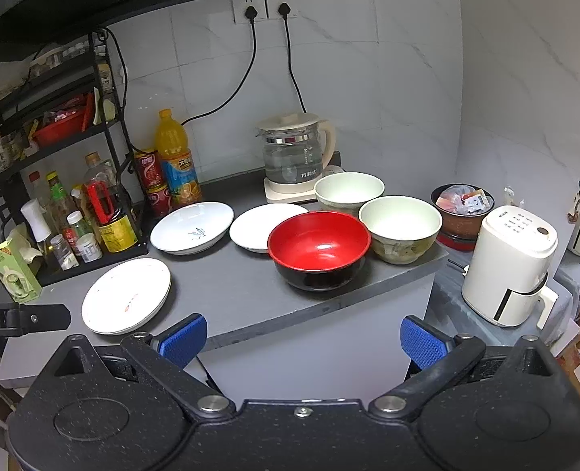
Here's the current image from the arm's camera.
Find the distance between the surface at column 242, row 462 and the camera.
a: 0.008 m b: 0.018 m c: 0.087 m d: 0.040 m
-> d: 0.040 m
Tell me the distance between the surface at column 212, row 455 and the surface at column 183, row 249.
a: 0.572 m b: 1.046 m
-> a: 0.572 m
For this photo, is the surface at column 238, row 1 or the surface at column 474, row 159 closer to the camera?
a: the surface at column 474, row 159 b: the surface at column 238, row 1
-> b: the surface at column 238, row 1
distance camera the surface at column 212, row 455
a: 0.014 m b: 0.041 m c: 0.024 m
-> b: 0.041 m
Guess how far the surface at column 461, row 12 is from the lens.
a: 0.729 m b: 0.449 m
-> a: 0.729 m
